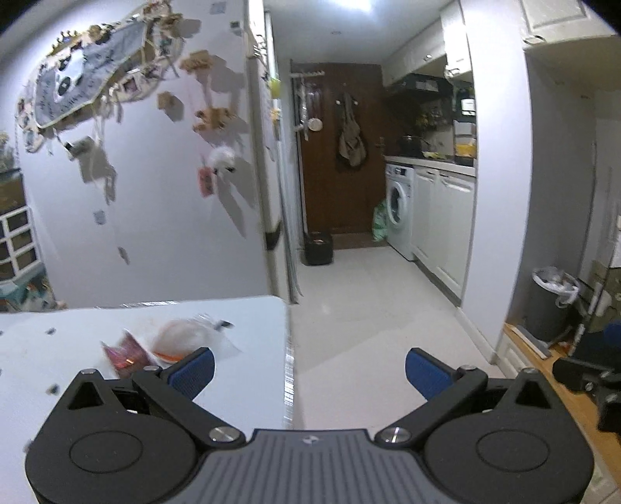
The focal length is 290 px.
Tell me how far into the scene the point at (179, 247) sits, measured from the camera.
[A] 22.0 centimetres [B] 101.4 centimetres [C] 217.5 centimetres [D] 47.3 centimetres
B
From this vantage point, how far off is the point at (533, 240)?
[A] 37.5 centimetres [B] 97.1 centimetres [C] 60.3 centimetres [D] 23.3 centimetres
B
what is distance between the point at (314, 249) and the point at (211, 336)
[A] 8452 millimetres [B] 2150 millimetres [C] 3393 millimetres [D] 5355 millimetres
B
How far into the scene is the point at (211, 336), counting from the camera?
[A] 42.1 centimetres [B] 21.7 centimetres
A
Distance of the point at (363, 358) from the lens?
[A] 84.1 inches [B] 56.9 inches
B
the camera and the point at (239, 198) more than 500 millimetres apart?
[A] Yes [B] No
A
